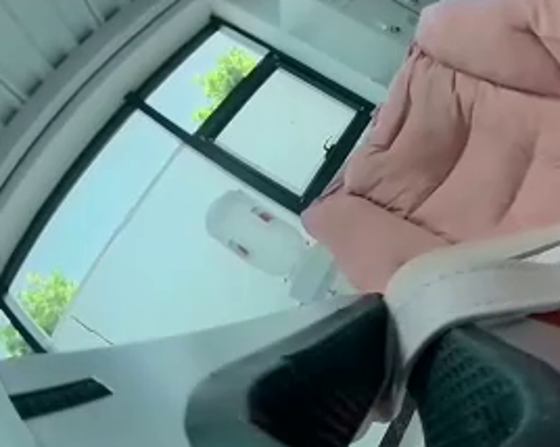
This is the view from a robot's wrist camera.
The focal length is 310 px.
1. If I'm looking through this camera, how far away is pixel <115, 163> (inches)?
95.4 in
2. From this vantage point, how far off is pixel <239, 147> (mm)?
2306 mm
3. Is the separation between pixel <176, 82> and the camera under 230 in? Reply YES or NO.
YES
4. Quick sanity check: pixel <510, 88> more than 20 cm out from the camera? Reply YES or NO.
YES
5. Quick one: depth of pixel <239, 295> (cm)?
215.9 cm
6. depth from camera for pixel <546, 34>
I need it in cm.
34.5 cm
